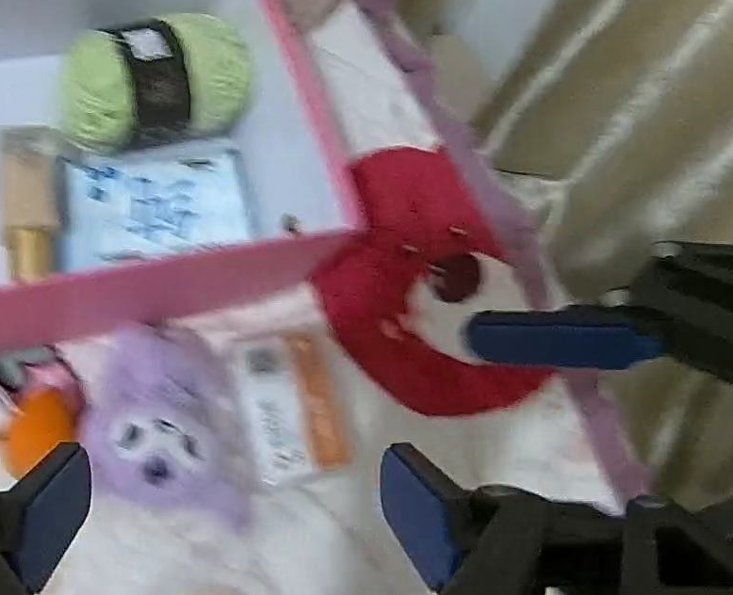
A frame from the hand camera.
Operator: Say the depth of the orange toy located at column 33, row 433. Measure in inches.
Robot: 12.7 inches.
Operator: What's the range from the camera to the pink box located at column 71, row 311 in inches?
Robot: 13.0 inches.
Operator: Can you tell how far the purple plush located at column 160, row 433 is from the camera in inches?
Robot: 13.6 inches.
